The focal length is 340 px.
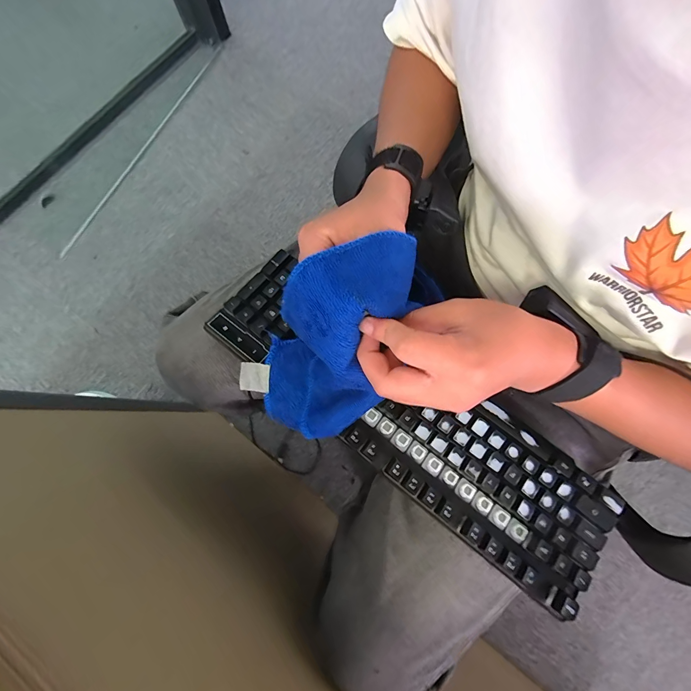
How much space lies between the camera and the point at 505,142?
25.0 centimetres

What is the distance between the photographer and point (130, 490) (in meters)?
0.685

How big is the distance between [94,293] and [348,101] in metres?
0.990

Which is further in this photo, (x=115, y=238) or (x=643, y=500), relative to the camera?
(x=115, y=238)

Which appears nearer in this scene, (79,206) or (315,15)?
(79,206)

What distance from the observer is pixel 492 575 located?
12.63 inches

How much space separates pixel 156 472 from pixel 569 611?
0.741m

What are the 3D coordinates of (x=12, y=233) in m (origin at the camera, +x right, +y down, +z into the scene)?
(-1.027, -0.346, 1.040)

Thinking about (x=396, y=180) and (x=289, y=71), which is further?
(x=289, y=71)

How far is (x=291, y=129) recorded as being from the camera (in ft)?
3.742

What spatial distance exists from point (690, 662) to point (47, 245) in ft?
6.689

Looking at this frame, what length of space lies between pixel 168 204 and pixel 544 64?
1137mm

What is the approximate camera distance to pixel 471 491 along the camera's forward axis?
1.067 feet

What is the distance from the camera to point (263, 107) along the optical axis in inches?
45.48

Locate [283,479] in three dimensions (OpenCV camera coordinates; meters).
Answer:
(-0.157, 0.338, 0.853)

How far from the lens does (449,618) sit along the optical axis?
31.3 centimetres

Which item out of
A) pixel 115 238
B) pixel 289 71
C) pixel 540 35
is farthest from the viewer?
pixel 289 71

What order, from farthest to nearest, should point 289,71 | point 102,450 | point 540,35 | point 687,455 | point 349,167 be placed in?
point 289,71 > point 102,450 > point 349,167 > point 687,455 > point 540,35

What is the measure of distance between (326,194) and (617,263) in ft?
3.225

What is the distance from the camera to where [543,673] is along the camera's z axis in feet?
2.567

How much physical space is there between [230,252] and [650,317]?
101.7 cm

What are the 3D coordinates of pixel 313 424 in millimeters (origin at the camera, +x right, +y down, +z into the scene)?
(-28, 70, 300)

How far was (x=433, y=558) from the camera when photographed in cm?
32.3
